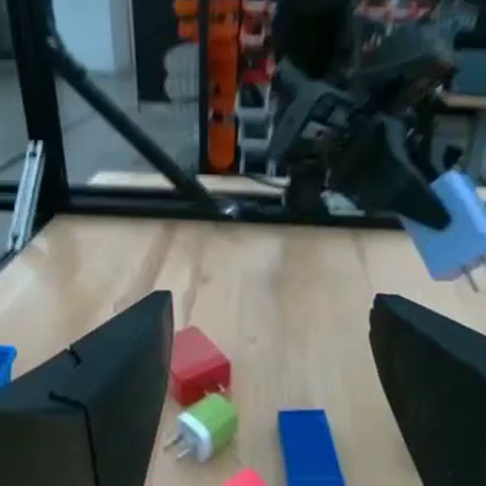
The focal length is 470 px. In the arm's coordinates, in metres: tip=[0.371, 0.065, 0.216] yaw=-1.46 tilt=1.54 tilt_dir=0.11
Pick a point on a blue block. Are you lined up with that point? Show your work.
Blue block: pixel (306, 443)
Spot straight below the gripper: below the picture
Error right in the picture ≈ 0.043 m
Error up in the picture ≈ 0.141 m
Picture right, in the arm's axes = (cos(yaw), sin(yaw)) = (cos(-1.46), sin(-1.46)) = (0.111, -0.994)
Picture up, in the arm's axes = (-sin(yaw), cos(yaw)) = (0.994, 0.111)
Move = error right × picture right + error up × picture up = 0.043 × (0.111, -0.994) + 0.141 × (0.994, 0.111) = (0.145, -0.027) m
Goal = tip + move = (0.371, 0.065) + (0.145, -0.027) = (0.516, 0.038) m
Distance to move = √(0.145² + (-0.027)²) = 0.147 m
Lined up (within 0.02 m)? 0.147 ≥ 0.02, so no
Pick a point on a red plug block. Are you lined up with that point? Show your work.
Red plug block: pixel (201, 365)
Spot straight below the gripper: below the picture
Error right in the picture ≈ -0.031 m
Error up in the picture ≈ 0.203 m
Picture right, in the arm's axes = (cos(yaw), sin(yaw)) = (cos(-1.46), sin(-1.46)) = (0.111, -0.994)
Picture up, in the arm's axes = (-sin(yaw), cos(yaw)) = (0.994, 0.111)
Move = error right × picture right + error up × picture up = -0.031 × (0.111, -0.994) + 0.203 × (0.994, 0.111) = (0.198, 0.053) m
Goal = tip + move = (0.371, 0.065) + (0.198, 0.053) = (0.569, 0.118) m
Distance to move = √(0.198² + 0.053²) = 0.205 m
Lined up (within 0.02 m)? 0.205 ≥ 0.02, so no
